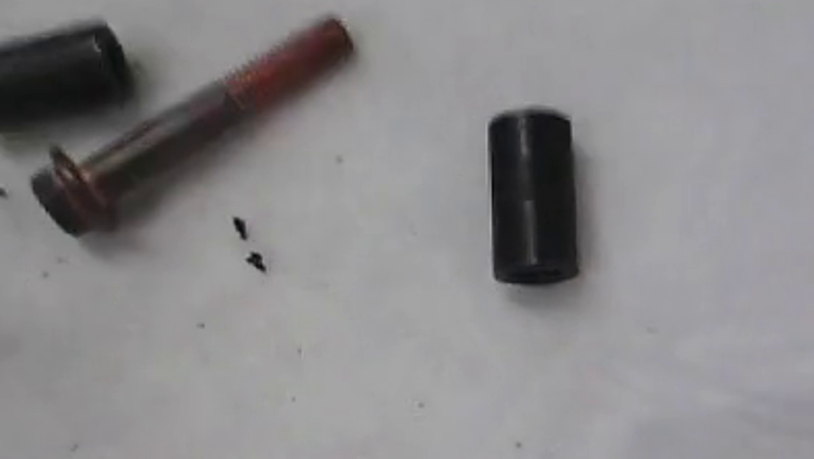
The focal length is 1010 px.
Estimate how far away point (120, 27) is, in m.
0.232
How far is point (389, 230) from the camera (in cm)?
22.2
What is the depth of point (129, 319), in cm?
22.1
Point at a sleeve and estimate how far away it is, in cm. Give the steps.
Pixel: (534, 195)
Opposite edges: (490, 198), (574, 195)
Span in the image = √((574 - 490)² + (198 - 195)²) = 84 px
Actual span ≈ 1.8 cm
Depth = focal length · actual span / span in the image = 1010 · 1.8 / 84 = 21.6 cm
